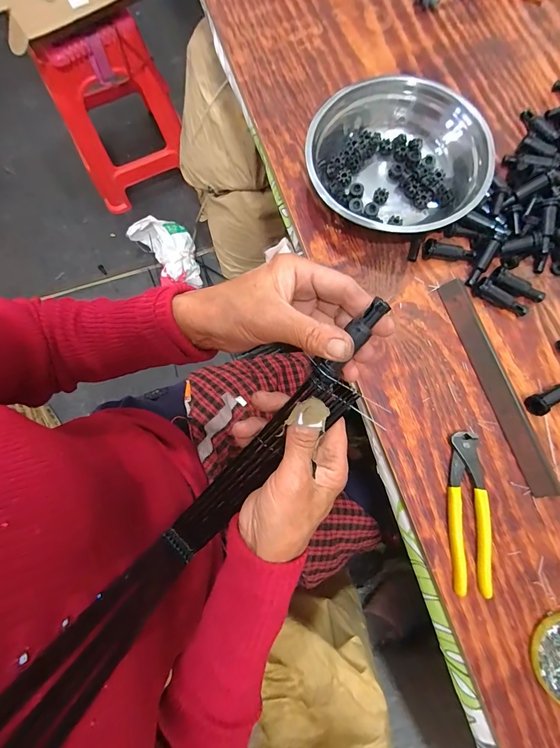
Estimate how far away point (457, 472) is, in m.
0.355
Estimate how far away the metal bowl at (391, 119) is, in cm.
42.6
